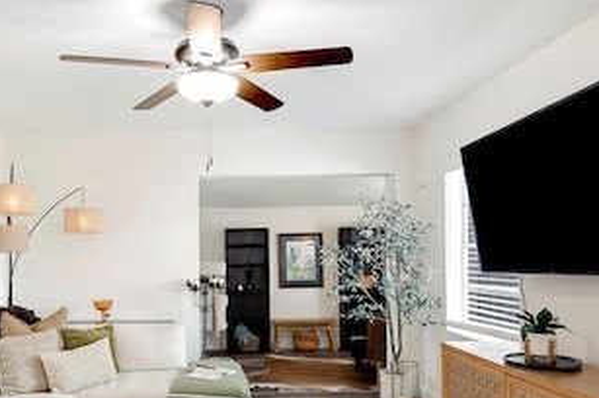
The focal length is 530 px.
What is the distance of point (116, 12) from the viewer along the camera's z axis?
8.70ft

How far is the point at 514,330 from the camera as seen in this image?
3.85 metres

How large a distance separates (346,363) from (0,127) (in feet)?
16.0

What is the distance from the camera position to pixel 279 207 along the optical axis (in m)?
8.84

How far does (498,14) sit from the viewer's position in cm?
306

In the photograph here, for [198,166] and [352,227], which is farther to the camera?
[352,227]

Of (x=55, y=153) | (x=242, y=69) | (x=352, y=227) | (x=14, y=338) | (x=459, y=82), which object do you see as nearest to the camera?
(x=242, y=69)

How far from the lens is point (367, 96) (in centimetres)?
432

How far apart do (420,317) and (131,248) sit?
112 inches

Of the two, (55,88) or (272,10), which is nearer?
(272,10)

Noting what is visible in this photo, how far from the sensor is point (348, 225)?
353 inches

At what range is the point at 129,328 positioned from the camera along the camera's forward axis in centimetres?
424

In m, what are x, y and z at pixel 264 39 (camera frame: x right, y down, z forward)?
(-0.22, -0.86, 3.11)

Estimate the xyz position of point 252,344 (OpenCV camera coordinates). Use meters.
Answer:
(-0.77, 2.35, 8.34)

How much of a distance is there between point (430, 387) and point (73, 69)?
4025 millimetres

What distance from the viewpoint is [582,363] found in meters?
2.98

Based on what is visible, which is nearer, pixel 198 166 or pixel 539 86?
pixel 539 86

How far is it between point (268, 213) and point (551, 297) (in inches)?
229

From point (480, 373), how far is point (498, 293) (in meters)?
1.10

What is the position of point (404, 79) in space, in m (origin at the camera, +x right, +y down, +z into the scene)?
(0.68, -0.79, 3.98)

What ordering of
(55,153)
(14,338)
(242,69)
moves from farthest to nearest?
(55,153) → (14,338) → (242,69)

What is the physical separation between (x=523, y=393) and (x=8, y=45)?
329cm

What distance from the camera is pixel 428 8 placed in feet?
9.57
